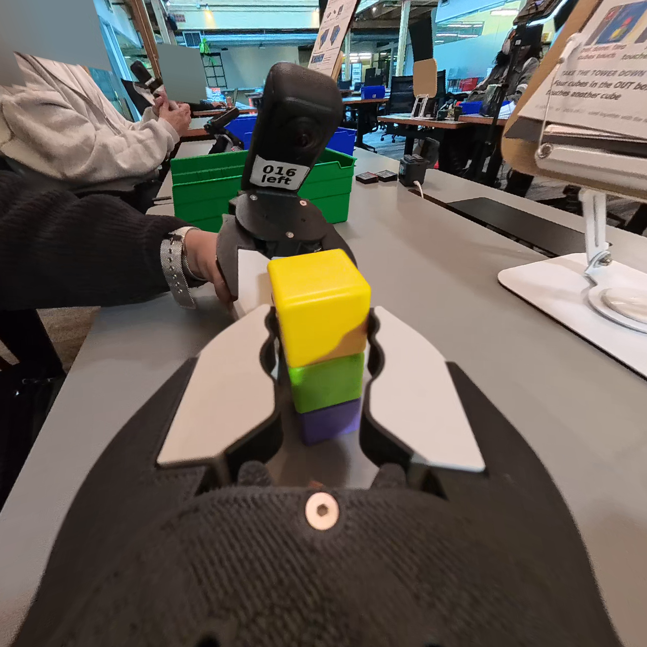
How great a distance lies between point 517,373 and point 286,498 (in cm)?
24.9

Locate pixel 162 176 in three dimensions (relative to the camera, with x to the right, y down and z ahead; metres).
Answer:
(-0.597, -0.547, 1.010)

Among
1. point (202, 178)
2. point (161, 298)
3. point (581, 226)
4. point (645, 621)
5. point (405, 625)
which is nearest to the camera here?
point (405, 625)

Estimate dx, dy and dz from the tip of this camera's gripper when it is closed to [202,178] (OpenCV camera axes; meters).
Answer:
(-0.237, -0.279, 0.388)

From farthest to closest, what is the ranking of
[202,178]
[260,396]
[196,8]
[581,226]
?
[196,8]
[202,178]
[581,226]
[260,396]

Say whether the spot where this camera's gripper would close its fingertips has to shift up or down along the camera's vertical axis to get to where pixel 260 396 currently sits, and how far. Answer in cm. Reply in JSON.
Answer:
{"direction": "down", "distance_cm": 2.8}

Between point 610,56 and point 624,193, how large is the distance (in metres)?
0.10

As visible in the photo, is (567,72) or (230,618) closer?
(230,618)

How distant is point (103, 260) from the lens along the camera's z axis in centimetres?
27.1

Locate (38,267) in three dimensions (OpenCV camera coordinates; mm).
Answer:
(-274, -54, 262)

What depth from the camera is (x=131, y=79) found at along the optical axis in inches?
177.61

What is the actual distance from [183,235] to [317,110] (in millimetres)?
181

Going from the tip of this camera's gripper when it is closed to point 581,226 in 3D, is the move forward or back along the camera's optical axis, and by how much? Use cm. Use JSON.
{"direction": "forward", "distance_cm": 29.9}

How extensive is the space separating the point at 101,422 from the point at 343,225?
0.44 m

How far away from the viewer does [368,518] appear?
0.05 metres

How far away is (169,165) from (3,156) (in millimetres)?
435

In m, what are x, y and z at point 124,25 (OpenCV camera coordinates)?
(-3.422, -5.135, 4.676)

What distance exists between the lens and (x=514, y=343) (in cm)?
25.7

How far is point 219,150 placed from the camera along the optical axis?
886 millimetres

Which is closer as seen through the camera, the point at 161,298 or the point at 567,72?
the point at 567,72

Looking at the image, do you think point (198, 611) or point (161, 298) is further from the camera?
point (161, 298)

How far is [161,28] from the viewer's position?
4.71 meters

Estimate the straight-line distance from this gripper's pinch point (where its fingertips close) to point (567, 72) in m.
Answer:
0.30

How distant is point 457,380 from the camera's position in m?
0.09

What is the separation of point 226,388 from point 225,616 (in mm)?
50

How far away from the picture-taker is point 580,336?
0.26m

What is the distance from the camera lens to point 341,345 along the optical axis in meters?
0.13
